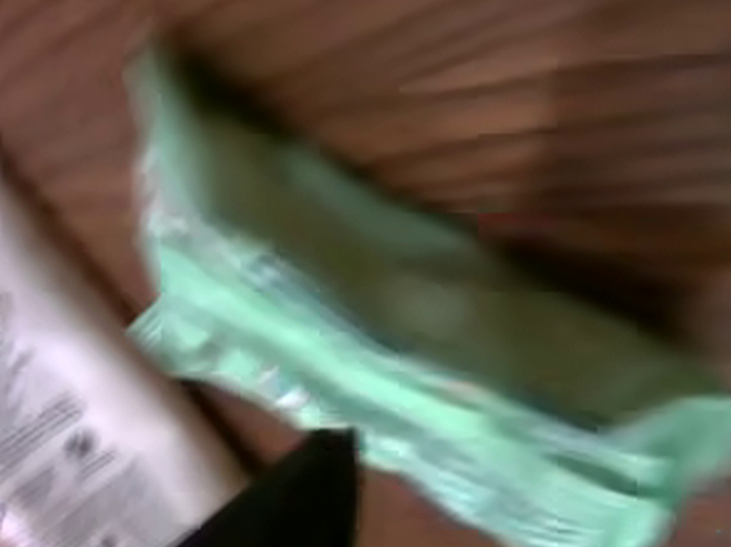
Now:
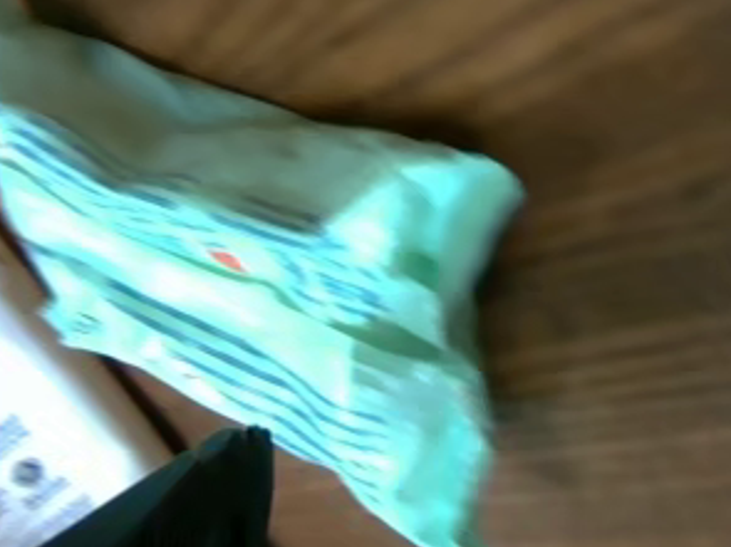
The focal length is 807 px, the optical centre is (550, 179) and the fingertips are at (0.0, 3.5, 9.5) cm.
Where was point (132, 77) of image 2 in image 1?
[330, 192]
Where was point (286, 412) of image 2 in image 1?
[476, 501]
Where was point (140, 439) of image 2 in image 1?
[200, 436]
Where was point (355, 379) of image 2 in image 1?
[561, 496]
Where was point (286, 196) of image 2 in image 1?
[551, 382]
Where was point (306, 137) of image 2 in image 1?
[544, 307]
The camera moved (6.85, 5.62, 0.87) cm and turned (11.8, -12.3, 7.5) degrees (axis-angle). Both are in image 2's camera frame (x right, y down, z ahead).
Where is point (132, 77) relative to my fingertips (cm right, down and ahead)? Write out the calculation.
Match in image 1: (330, 192)
Lens distortion: small
With the camera's turn undone = (330, 192) rotated by (-11.8, 12.3, -7.5) degrees = (519, 376)
Shift in x = 519 − 132 = 387 px
Pixels from centre = 519 − 550 = -31 px
Depth = (focal length × move right − pixels from centre × move ahead) / shift = (807 × 6.85 − (-31) × 0.87) / 387 = (5527.95 − (-26.97)) / 387 = 5554.92 / 387 = 14.4 cm
Right of the camera = (x − centre x) × depth / focal length = (132 − 550) × 14.4 / 807 = -7.5 cm
Down from the camera = (y − centre y) × depth / focal length = (77 − 179) × 14.4 / 807 = -1.8 cm
Offset = (right, down, depth) − fingertips = (-7.5, -1.8, 14.4) − (0.0, 3.5, 9.5) = (-7.5, -5.3, 4.9) cm
Between the fingers? no
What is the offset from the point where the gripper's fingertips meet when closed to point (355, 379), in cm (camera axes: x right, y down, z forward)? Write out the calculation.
Match in image 1: (561, 496)
Lens distortion: small
With the camera's turn undone = (561, 496) rotated by (-11.8, 12.3, -7.5) degrees = (810, 706)
Shift in x = 810 − 355 = 455 px
Pixels from centre = 810 − 550 = 260 px
Depth = (focal length × move right − pixels from centre × move ahead) / shift = (807 × 6.85 − 260 × 0.87) / 455 = (5527.95 − 226.2) / 455 = 5301.75 / 455 = 11.7 cm
Right of the camera = (x − centre x) × depth / focal length = (355 − 550) × 11.7 / 807 = -2.8 cm
Down from the camera = (y − centre y) × depth / focal length = (379 − 179) × 11.7 / 807 = 2.9 cm
Offset = (right, down, depth) − fingertips = (-2.8, 2.9, 11.7) − (0.0, 3.5, 9.5) = (-2.8, -0.6, 2.2) cm
Between the fingers? no
